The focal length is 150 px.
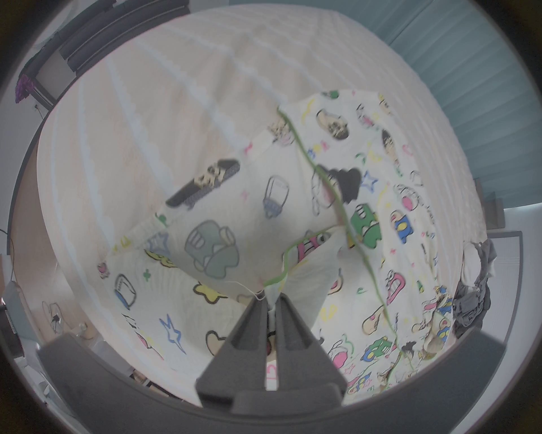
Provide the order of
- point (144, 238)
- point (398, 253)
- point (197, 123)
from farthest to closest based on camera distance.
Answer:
point (398, 253), point (197, 123), point (144, 238)

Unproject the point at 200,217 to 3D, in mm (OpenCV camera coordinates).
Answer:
(-57, 1, 113)

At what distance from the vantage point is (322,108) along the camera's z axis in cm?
14.9

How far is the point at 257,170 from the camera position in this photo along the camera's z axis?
0.413ft

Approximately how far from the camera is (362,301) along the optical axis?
13.5 centimetres

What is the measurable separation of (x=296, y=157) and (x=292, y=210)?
5.2 centimetres

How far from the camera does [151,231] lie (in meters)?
0.101

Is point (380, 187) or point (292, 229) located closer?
point (292, 229)

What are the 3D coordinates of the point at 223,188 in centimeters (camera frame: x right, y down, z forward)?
(-3.9, -2.4, 11.8)

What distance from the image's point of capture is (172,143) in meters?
0.114

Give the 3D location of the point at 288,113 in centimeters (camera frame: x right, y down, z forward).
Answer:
(2.0, -11.2, 13.8)

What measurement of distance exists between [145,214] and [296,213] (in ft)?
0.437

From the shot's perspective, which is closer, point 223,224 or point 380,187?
point 223,224

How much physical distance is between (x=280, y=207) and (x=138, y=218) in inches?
5.00

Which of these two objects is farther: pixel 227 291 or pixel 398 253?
pixel 398 253

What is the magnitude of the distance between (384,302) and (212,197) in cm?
23.8

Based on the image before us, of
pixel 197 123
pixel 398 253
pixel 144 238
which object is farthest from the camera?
pixel 398 253

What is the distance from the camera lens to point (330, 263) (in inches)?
4.66

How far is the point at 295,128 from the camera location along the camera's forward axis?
0.451ft

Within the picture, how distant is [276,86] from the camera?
0.141 m

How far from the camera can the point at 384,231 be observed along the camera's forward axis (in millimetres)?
152

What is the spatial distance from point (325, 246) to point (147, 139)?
202mm

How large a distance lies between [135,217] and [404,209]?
1.055ft
